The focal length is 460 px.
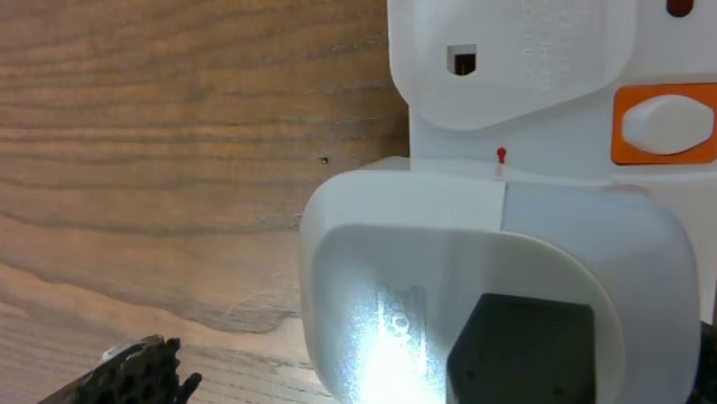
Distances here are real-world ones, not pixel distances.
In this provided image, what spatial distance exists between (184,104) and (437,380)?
126 millimetres

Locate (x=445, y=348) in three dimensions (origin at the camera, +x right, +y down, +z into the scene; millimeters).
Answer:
(15, 25, 78)

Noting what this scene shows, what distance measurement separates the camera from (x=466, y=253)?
71 mm

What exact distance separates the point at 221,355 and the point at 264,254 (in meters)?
0.049

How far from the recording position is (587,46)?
0.083 metres

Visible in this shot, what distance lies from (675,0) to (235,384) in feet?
0.595

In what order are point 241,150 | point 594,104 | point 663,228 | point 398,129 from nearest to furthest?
point 663,228 < point 594,104 < point 398,129 < point 241,150

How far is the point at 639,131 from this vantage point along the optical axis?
0.281 feet

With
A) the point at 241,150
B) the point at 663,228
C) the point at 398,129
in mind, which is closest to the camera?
the point at 663,228

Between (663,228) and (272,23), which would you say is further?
(272,23)

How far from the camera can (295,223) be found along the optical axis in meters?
0.153

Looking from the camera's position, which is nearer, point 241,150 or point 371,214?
point 371,214

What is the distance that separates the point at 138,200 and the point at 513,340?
16.1cm

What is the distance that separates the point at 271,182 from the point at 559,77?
3.81 inches

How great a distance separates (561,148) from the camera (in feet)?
0.300

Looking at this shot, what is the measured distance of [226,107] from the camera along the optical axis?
0.507ft

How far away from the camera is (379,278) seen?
7.9cm

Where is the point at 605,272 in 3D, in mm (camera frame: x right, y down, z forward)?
(36, 10, 64)

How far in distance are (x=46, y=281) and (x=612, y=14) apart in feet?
0.780

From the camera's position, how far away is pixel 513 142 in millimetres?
95

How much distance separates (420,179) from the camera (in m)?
0.079

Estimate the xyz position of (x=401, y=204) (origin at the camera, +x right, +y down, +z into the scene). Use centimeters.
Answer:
(0.7, 0.0, 7.7)
